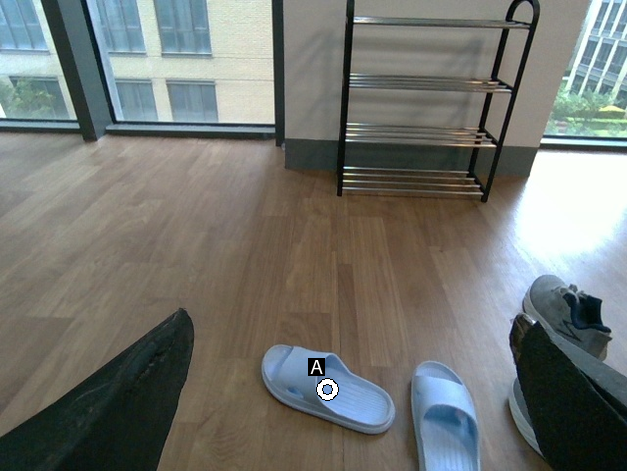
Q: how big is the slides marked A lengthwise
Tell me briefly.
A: Roughly 0.23 m at its longest.
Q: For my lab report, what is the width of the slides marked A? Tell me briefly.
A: I'd put it at 0.10 m.
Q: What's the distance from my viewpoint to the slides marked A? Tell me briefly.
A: Depth: 0.64 m.
